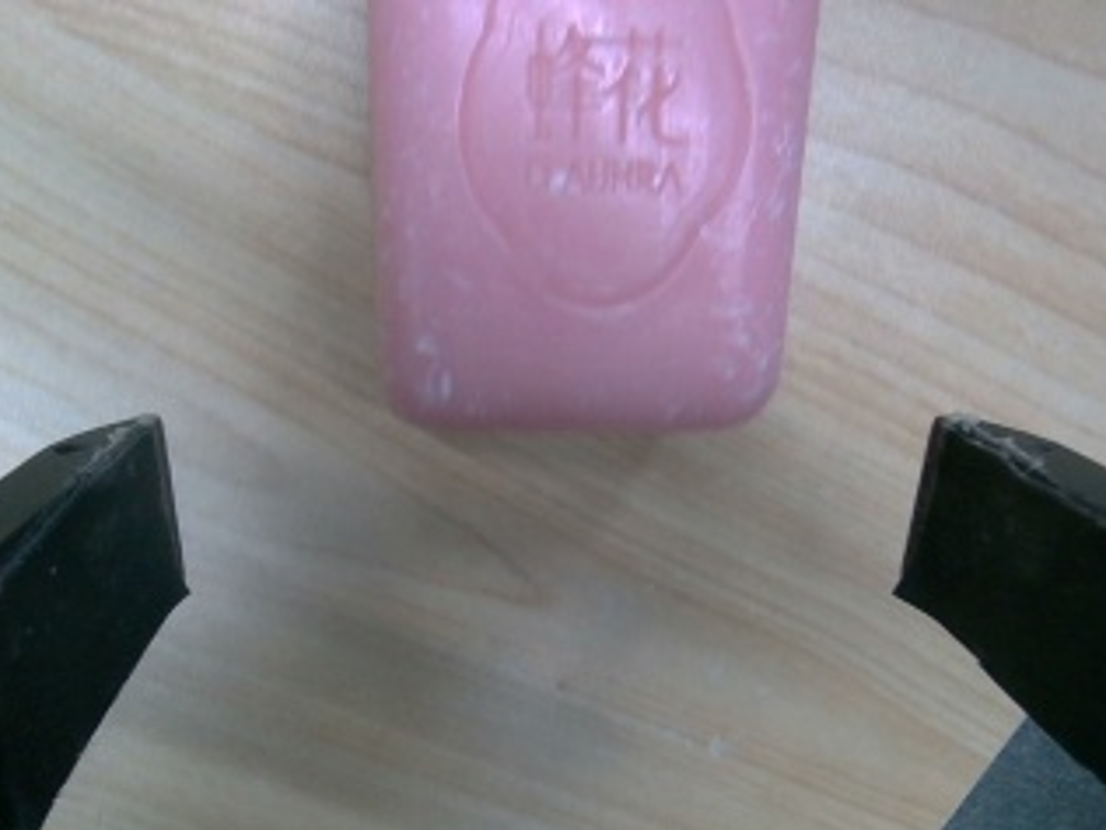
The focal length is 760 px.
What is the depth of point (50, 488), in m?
0.063
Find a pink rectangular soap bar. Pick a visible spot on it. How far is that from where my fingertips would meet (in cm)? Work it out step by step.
Where the fingertips would meet: at (559, 464), depth ≈ 11.2 cm
Pink rectangular soap bar: at (596, 211), depth ≈ 8.6 cm
Ahead = object depth - fingertip depth = 8.6 - 11.2 = -2.6 cm
Right of the fingertips ≈ 0.2 cm
Down from the fingertips ≈ -3.0 cm
Total distance = √(ahead² + right² + down²) = √((-2.6)² + 0.2² + (-3.0)²) = 4.0 cm
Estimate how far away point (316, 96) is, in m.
0.107
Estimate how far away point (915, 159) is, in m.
0.115
